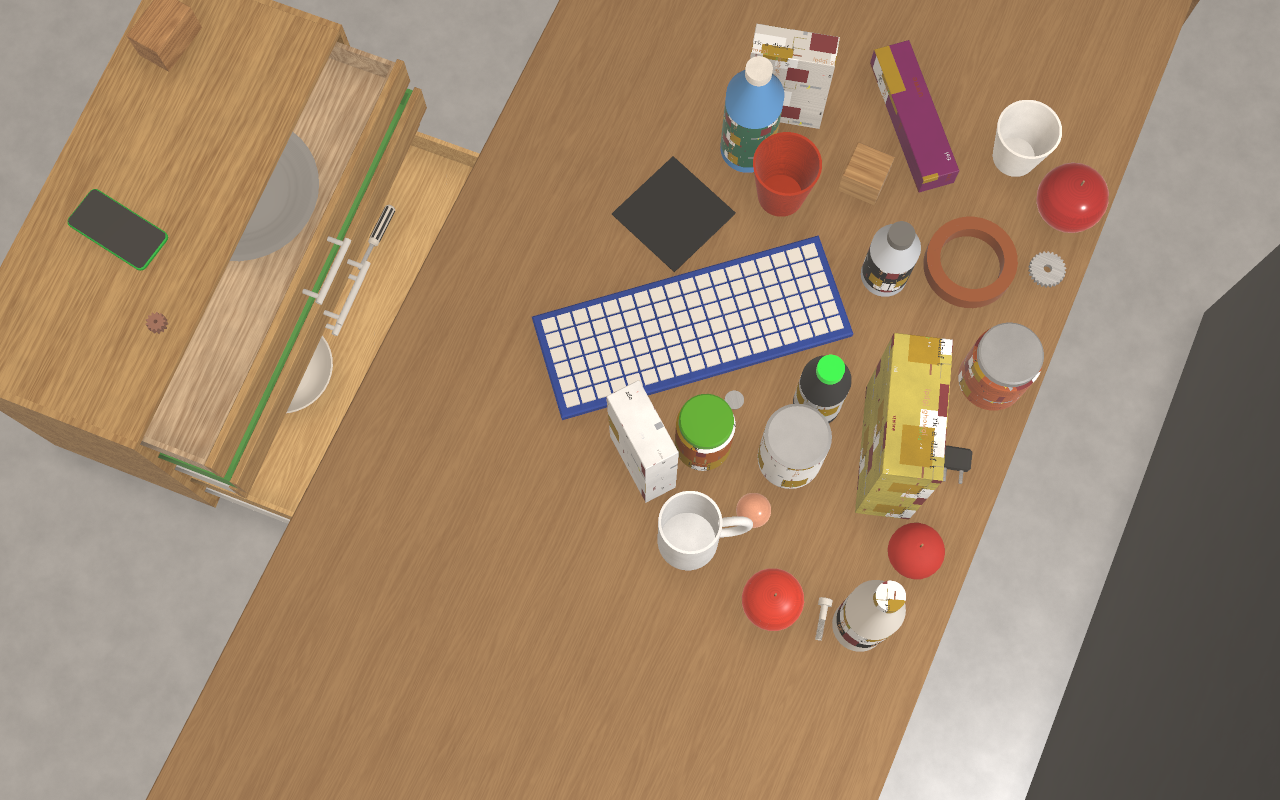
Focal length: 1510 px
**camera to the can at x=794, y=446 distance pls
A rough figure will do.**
Roughly 164 cm from the viewpoint.

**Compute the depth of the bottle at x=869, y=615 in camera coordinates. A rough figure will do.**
About 153 cm.

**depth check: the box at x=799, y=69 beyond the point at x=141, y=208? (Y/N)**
N.

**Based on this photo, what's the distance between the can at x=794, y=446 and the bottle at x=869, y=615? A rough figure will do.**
Looks like 21 cm.

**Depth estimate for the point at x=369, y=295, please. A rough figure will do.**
The point at x=369, y=295 sits about 265 cm away.

